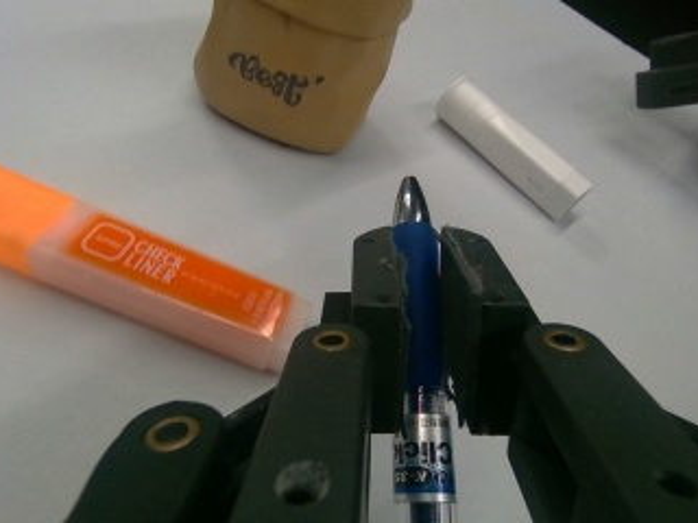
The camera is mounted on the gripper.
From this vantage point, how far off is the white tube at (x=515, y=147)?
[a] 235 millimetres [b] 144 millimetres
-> a
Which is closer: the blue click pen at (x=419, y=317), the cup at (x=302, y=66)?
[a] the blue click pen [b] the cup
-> a
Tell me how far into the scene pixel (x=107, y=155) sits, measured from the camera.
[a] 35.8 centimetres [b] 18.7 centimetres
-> b
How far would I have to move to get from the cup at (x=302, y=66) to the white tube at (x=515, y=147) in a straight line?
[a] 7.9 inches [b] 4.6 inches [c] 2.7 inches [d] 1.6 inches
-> b
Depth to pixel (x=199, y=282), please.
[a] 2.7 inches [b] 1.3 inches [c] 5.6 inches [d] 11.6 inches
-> c
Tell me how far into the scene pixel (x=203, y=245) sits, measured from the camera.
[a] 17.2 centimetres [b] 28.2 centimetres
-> a
